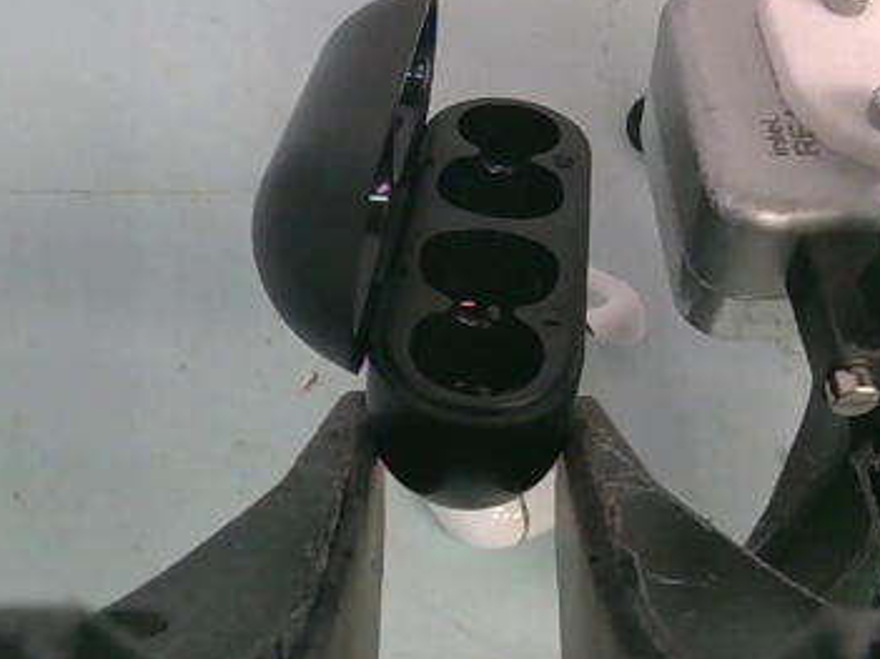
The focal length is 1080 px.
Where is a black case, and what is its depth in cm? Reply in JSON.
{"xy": [422, 214], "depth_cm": 13.3}
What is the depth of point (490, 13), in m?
0.384
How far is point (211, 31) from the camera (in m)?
0.335
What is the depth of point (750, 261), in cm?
11.4
